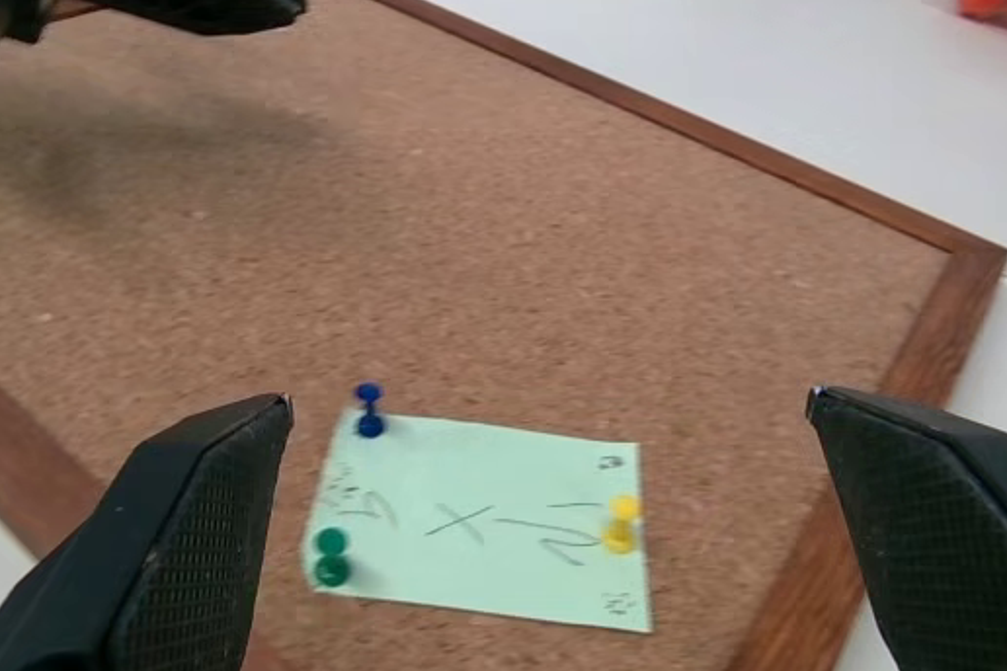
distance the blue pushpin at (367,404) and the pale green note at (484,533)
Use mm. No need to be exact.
42 mm.
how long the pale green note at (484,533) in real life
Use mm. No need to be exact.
75 mm.
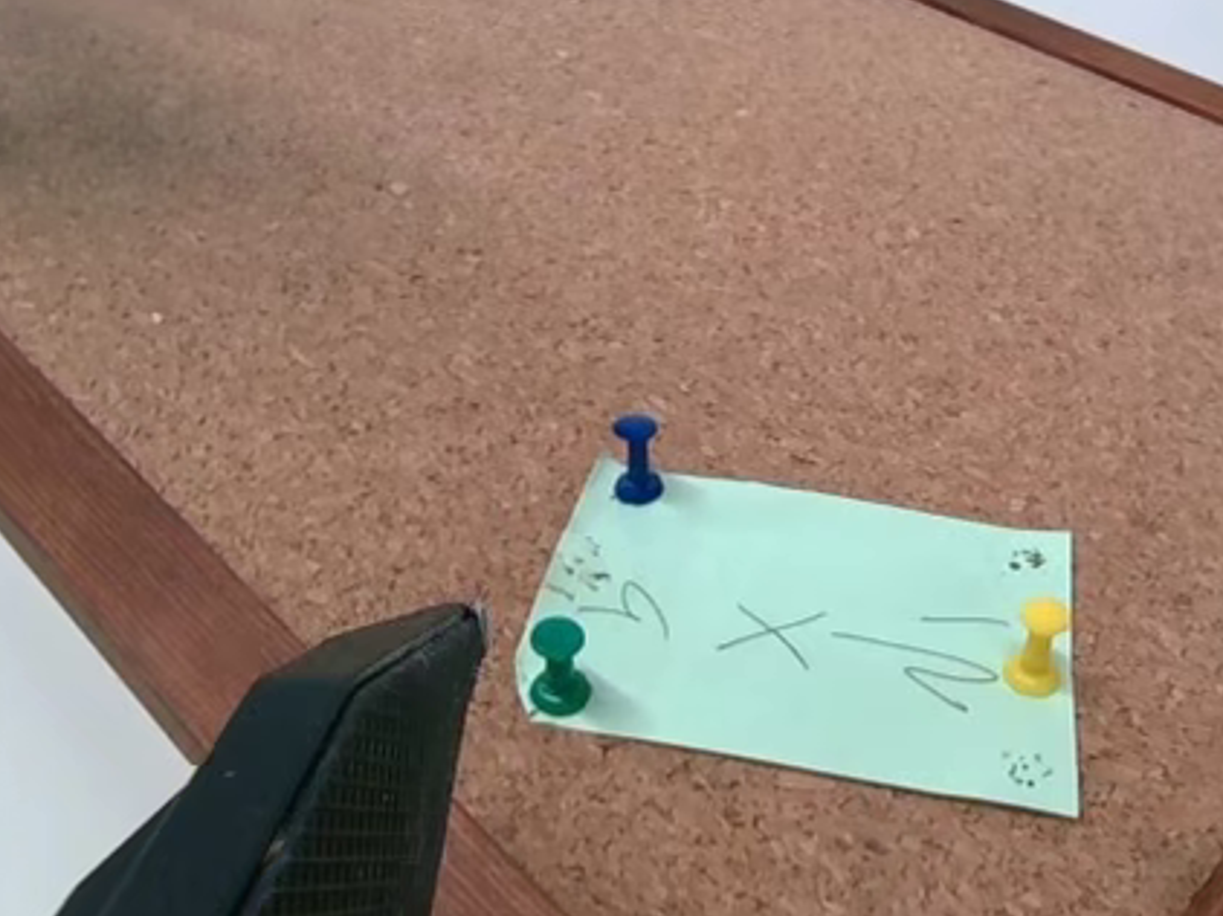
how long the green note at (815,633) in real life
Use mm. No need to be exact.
76 mm.
